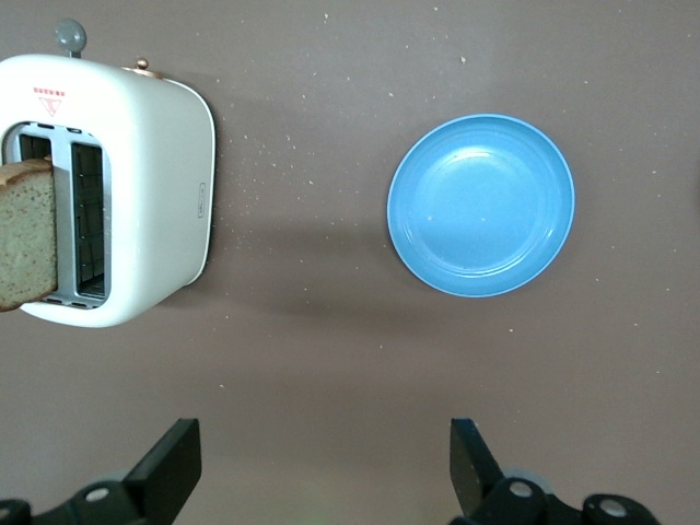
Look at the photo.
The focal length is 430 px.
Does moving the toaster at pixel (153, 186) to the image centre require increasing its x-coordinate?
Yes
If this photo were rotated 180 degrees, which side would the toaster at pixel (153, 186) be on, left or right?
Right
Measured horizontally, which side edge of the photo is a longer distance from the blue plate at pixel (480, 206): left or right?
Left
